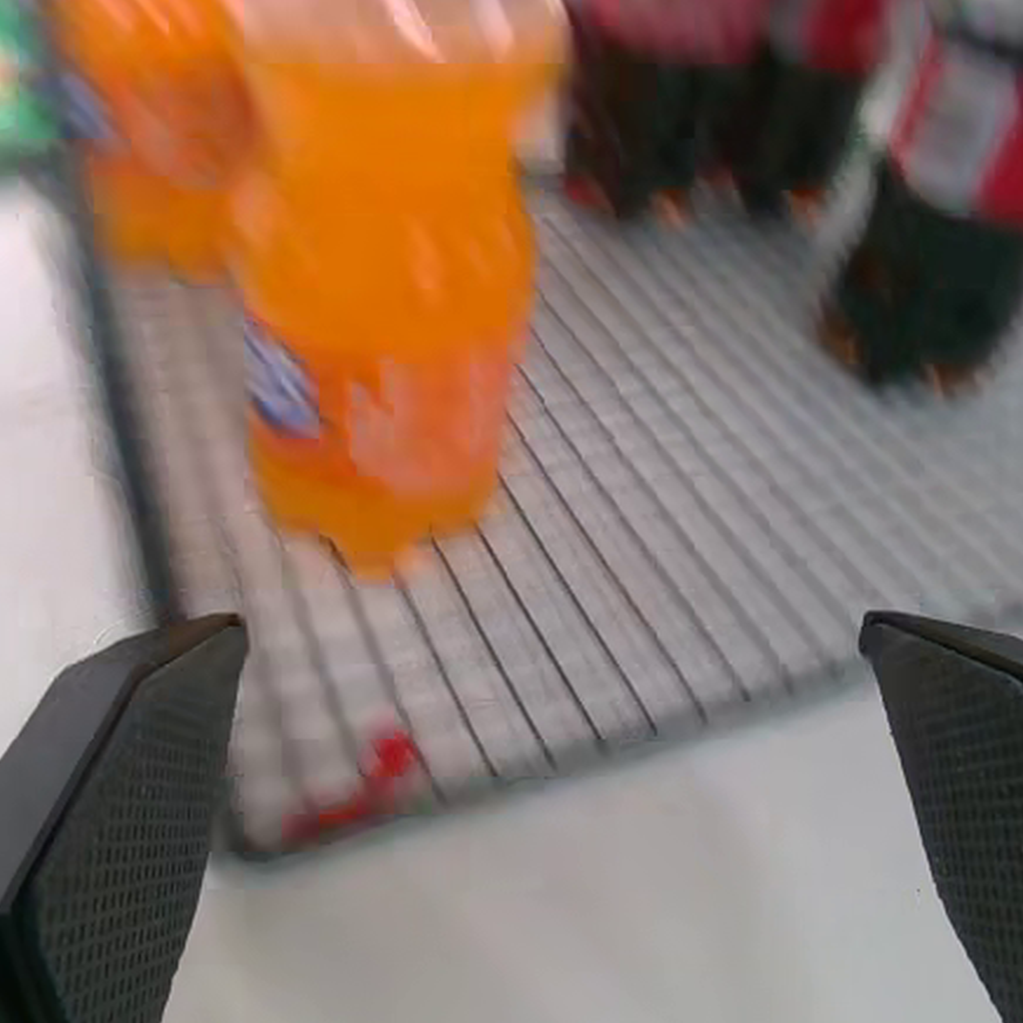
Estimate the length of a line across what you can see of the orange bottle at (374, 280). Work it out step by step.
True size: about 5.8 cm
Opposite edges: (240, 279), (531, 282)
Size in the image = sqrt((531 - 240)^2 + (282 - 279)^2) = 291 px
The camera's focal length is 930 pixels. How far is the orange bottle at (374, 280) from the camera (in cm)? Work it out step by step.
Distance = focal length * true size / size in the image = 930 * 5.8 / 291 = 18.5 cm
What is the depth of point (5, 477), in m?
0.24
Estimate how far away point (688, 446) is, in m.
0.27
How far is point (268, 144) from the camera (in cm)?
16.5
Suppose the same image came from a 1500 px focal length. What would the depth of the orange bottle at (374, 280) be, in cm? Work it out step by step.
Distance = focal length * true size / size in the image = 1500 * 5.8 / 291 = 29.9 cm
